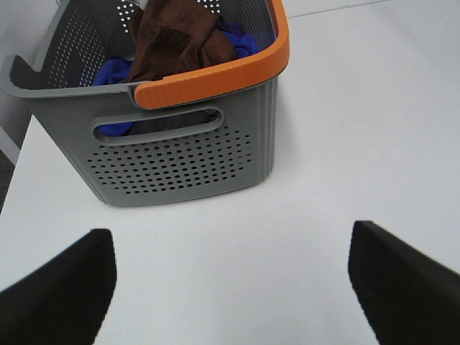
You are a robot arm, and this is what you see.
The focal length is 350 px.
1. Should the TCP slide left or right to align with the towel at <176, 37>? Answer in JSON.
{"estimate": "left"}
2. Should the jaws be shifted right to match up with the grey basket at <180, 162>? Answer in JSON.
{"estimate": false}
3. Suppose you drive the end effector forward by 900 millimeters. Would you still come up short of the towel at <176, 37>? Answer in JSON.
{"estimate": false}
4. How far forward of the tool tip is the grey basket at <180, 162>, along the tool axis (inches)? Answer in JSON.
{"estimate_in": 9.7}
